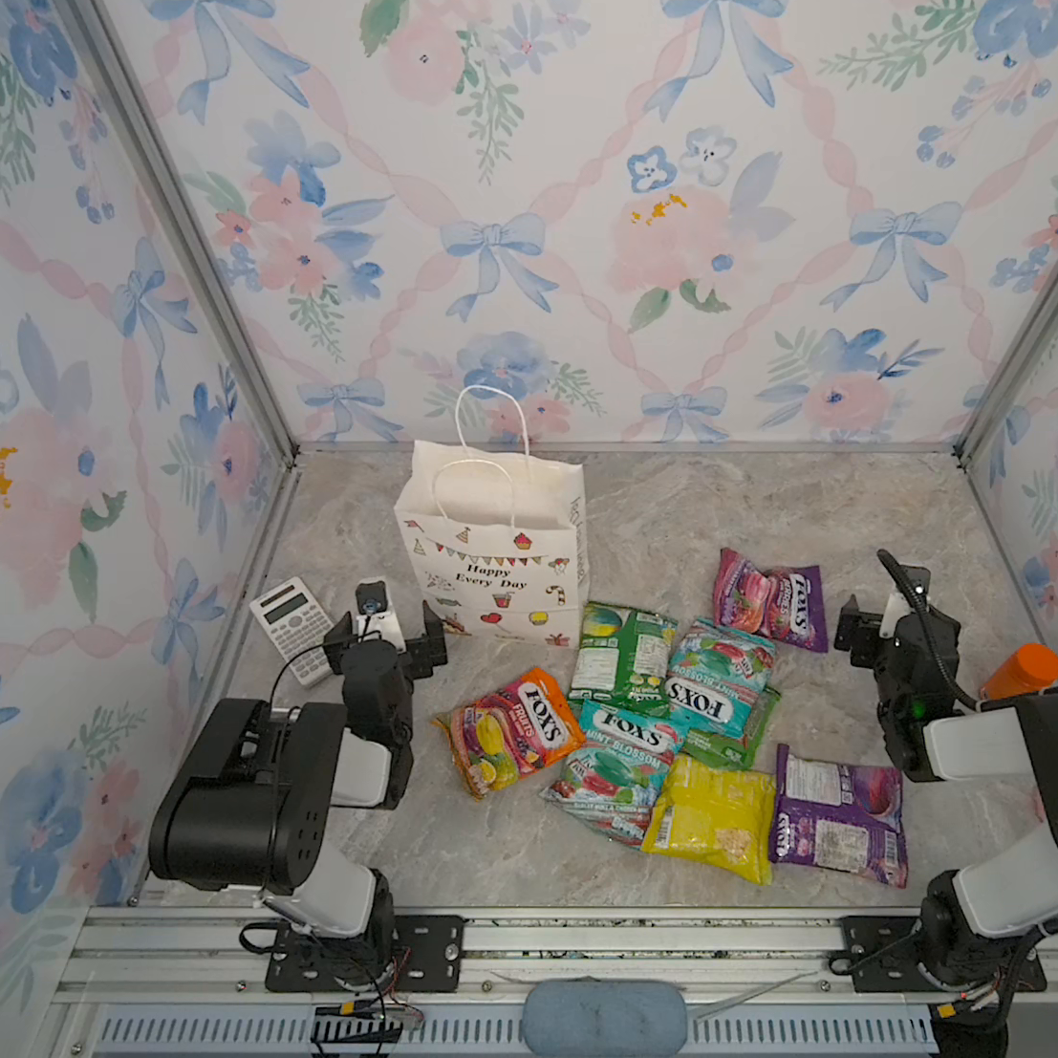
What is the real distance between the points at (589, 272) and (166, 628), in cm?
74.8
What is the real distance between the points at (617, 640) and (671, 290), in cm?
51.4
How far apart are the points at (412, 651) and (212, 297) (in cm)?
58.9
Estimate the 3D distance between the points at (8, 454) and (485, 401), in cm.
67.5
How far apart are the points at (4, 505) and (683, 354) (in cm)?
87.4
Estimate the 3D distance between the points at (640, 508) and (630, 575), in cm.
13.4
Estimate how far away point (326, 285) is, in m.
1.035
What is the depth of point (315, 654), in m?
0.966
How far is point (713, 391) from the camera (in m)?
1.185
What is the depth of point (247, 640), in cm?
101.7
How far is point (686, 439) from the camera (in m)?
1.262
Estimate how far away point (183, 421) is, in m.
0.973
